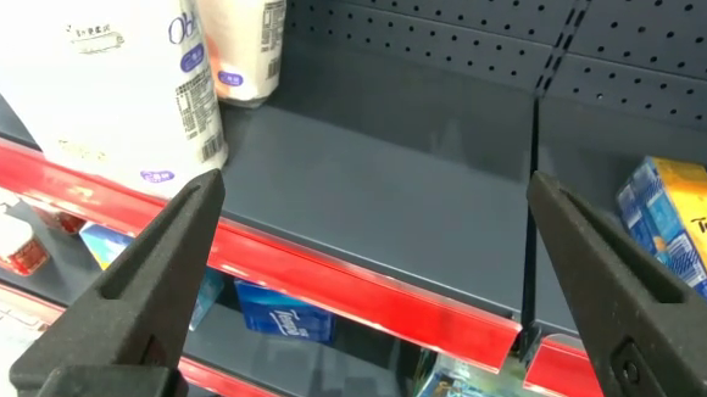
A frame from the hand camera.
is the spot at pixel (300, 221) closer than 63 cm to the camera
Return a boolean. True
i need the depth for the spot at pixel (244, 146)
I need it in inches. About 14.2 in from the camera.
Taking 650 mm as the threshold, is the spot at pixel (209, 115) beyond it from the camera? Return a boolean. False
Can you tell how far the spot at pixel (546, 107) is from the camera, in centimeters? It's roughly 45.1 cm from the lens.
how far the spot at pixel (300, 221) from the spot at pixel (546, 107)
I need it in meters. Just about 0.316 m.
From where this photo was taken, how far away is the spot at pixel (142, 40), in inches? Looks like 8.5 in.
